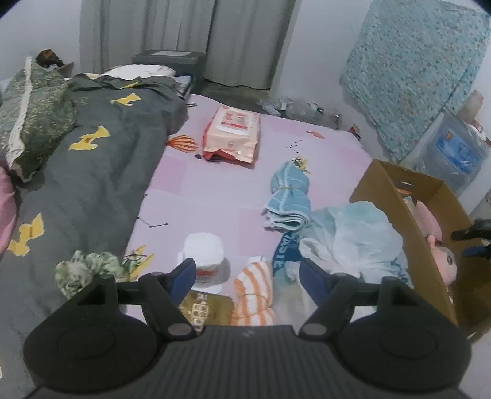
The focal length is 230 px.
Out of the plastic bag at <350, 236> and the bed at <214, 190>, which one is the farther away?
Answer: The bed
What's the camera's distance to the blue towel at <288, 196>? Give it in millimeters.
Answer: 375 mm
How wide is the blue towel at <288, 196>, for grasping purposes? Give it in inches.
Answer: 2.7 in
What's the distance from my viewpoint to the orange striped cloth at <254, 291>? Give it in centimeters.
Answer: 24.8 cm
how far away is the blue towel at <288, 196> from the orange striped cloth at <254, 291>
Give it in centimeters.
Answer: 18.0 cm
